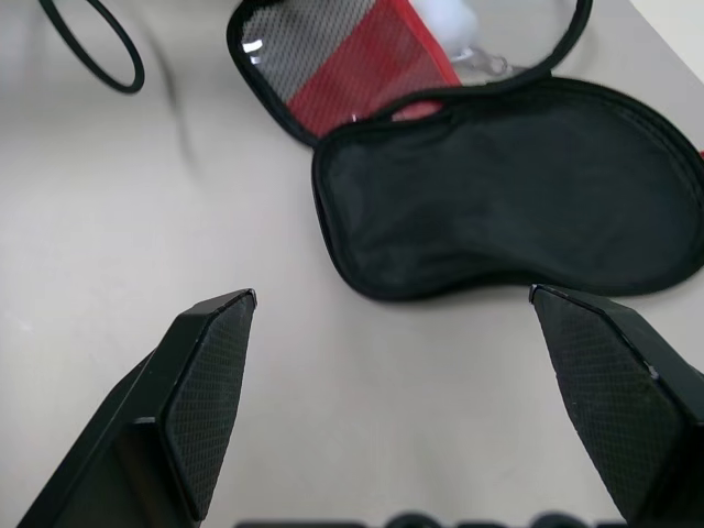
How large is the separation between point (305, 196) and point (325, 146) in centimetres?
3.4

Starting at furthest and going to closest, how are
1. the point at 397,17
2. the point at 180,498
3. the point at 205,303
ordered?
the point at 397,17 → the point at 205,303 → the point at 180,498

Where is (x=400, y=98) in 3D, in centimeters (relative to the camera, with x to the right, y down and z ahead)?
(3.5, -10.5, 27.5)

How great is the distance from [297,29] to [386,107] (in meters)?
0.08

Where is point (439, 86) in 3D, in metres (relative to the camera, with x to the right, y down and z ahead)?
(0.060, -0.114, 0.277)

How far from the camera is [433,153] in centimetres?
27.0

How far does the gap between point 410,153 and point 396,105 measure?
0.03 metres

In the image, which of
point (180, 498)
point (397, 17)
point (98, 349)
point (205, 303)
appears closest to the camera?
point (180, 498)

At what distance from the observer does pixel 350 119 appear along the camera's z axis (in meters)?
0.27

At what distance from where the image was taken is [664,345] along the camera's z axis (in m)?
0.07

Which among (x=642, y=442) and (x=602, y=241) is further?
(x=602, y=241)

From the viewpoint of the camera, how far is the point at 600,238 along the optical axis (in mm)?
265

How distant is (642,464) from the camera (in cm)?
6.6

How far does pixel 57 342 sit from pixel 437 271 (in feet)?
0.62

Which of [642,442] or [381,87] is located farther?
[381,87]

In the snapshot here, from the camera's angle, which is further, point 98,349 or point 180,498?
point 98,349

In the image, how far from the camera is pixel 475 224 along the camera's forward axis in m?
0.26

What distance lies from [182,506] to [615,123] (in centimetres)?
34.7

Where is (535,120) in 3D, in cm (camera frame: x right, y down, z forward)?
(12.8, -9.7, 29.2)

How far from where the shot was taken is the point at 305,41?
0.28m

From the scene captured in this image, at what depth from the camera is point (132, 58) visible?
0.875 ft

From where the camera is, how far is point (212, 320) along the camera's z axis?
79 mm

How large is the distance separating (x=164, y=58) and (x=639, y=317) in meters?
0.29
